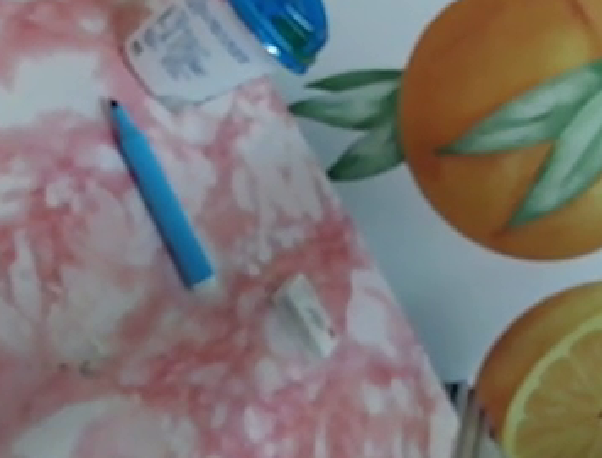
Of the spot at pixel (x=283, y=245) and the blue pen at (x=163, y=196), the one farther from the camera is the spot at pixel (x=283, y=245).
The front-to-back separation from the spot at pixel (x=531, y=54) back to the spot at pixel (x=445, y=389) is 140 mm.
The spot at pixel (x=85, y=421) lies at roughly 303 mm from the camera.
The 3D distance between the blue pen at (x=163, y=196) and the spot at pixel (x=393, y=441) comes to 276 mm.
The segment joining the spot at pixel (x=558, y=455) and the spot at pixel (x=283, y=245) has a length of 444 mm.
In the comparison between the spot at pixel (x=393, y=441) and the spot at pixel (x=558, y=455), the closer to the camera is the spot at pixel (x=393, y=441).
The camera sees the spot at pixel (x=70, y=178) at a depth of 358 mm.
